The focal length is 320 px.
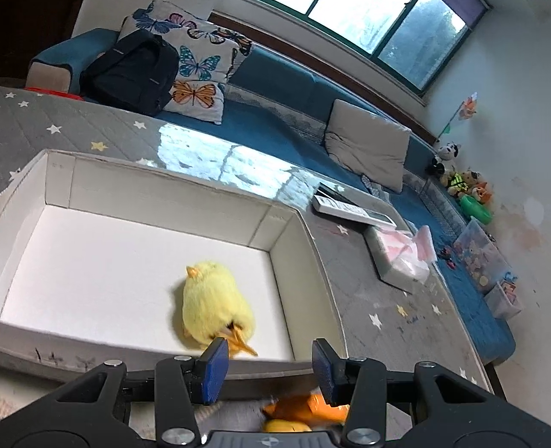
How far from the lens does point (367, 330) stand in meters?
0.38

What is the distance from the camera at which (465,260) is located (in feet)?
5.56

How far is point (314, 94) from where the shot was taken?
1.86m

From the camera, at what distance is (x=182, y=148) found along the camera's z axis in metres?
0.49

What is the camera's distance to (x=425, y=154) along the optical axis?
2.23 metres

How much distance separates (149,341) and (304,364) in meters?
0.13

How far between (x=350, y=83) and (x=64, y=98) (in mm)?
2156

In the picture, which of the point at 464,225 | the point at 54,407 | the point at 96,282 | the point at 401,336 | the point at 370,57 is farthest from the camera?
the point at 370,57

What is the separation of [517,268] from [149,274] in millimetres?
2157

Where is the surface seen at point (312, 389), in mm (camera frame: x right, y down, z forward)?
(30, 133, 231)

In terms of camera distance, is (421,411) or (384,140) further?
(384,140)

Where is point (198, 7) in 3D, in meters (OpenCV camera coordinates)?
(-0.435, -1.303, 1.525)

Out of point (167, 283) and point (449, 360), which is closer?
point (167, 283)

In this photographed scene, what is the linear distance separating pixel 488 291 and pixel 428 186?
969 millimetres

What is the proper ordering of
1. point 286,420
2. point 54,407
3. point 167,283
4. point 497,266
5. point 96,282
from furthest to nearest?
point 497,266 → point 167,283 → point 96,282 → point 286,420 → point 54,407

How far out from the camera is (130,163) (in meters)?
0.28

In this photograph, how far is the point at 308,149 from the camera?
1.77 metres

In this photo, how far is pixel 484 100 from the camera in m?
2.04

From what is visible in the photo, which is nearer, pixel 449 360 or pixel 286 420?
pixel 286 420

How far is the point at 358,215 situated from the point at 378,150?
1573 millimetres

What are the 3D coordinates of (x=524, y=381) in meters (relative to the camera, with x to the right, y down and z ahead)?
(1.540, 0.883, 1.310)

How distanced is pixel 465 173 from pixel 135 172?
2430 millimetres

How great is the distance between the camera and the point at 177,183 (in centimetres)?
30.6
